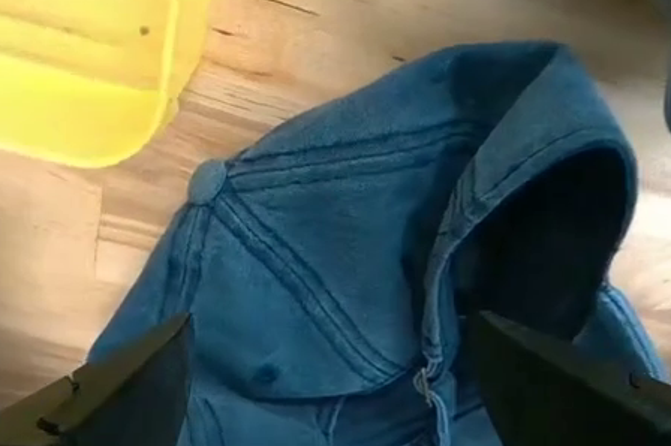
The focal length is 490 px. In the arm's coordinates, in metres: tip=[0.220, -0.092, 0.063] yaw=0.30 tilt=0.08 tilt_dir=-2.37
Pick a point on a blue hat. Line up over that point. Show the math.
Blue hat: pixel (376, 294)
Where the gripper would land: (337, 240)
Error right in the image ~ 0.013 m
Error up in the image ~ -0.019 m
Image right, in the arm's axes = (cos(yaw), sin(yaw)) = (cos(0.30), sin(0.30)) = (0.955, 0.296)
Image up, in the arm's axes = (-sin(yaw), cos(yaw)) = (-0.296, 0.955)
Move = error right * image right + error up * image up = 0.013 * (0.955, 0.296) + (-0.019) * (-0.296, 0.955) = (0.018, -0.014) m
New position = tip + move = (0.220, -0.092) + (0.018, -0.014) = (0.238, -0.106) m
Length of the move = sqrt(0.018**2 + (-0.014)**2) = 0.023 m
Already lined up (within 0.02 m)? 0.023 >= 0.02, so no
